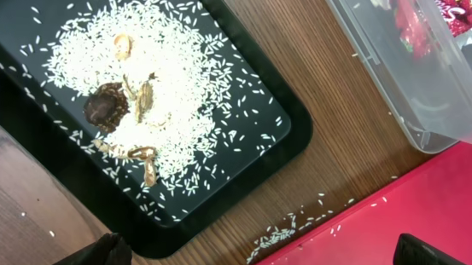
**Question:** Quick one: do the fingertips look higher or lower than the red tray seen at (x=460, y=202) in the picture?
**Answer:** lower

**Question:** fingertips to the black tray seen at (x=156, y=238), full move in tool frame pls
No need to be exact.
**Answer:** 10 cm left; 11 cm down; 12 cm forward

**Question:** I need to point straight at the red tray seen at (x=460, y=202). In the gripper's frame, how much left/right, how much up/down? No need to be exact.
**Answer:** 21 cm right; 11 cm down

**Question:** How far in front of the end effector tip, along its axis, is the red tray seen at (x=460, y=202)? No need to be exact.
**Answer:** approx. 17 cm

